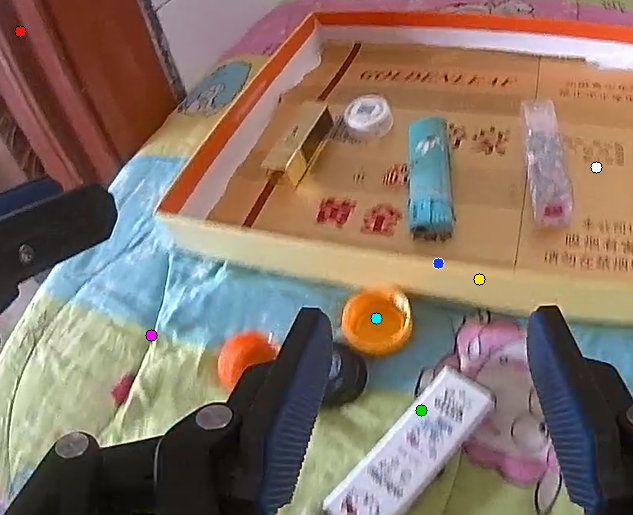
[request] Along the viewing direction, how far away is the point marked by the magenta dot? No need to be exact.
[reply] 10 inches
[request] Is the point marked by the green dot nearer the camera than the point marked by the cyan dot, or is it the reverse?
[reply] the point marked by the green dot
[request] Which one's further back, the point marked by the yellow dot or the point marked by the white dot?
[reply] the point marked by the white dot
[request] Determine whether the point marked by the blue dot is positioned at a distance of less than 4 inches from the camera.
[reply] no
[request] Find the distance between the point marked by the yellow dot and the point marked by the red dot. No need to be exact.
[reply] 14 inches
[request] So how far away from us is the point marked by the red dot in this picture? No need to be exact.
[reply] 12 inches
